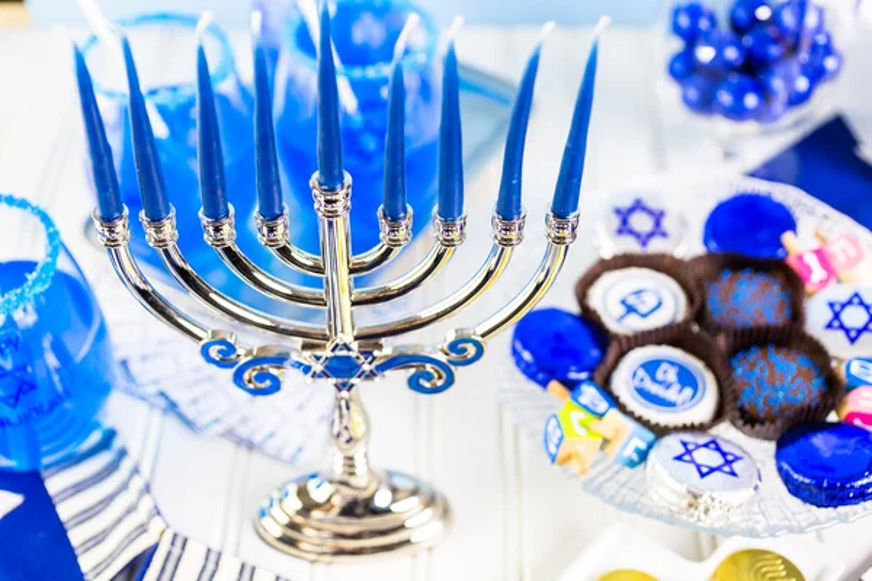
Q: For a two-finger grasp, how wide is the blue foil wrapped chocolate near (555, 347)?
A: 4.8 centimetres
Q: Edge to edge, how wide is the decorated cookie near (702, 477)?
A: 5.5 centimetres
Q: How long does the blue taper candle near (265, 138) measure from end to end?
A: 8.5 centimetres
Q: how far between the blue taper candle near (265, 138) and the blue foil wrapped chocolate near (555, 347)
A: 24.5 centimetres
